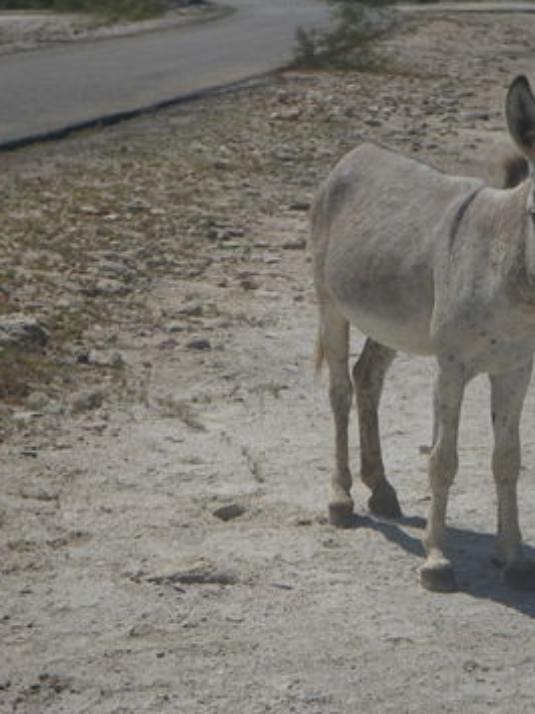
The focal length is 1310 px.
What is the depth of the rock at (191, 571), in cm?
554.7
